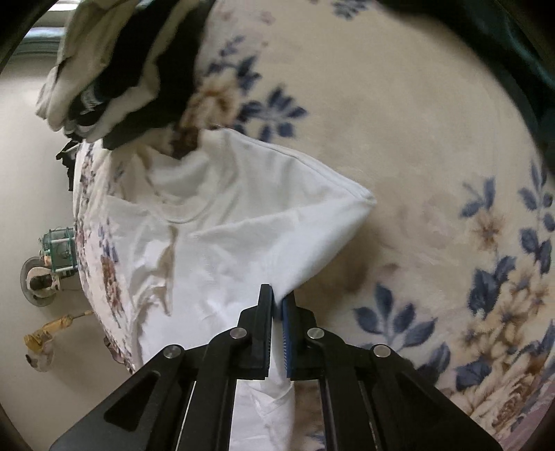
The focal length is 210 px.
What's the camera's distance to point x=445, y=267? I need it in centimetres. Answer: 11.1
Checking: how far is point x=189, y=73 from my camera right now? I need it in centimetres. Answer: 18.9
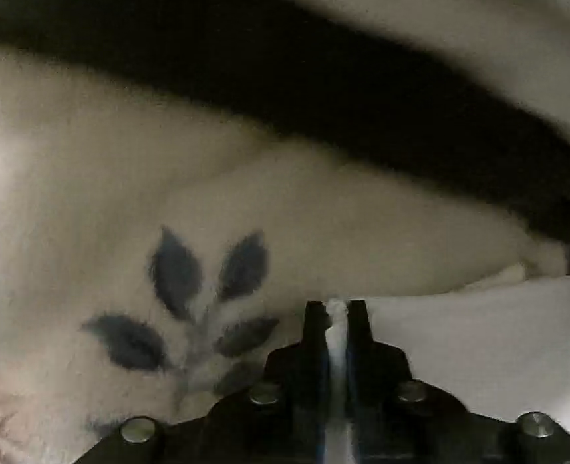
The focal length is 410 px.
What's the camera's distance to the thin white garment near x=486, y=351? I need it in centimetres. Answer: 14.9
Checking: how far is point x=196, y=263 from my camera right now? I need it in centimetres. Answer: 11.6
